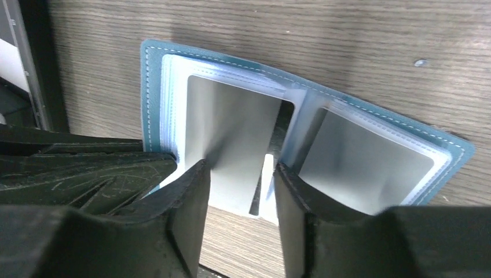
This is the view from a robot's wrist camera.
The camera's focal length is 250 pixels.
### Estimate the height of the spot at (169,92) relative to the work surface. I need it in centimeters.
It's 2.3 cm up.

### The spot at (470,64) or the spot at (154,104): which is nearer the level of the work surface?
It's the spot at (470,64).

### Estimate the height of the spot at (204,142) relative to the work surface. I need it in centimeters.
Its height is 2.0 cm.

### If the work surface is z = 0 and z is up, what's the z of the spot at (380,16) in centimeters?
Its height is 0.0 cm.

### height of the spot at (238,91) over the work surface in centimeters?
Its height is 1.7 cm.

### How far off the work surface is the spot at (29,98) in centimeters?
Its height is 2.1 cm.

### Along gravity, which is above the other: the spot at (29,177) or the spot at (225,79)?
It's the spot at (29,177).

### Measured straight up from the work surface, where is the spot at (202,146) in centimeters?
Its height is 2.0 cm.

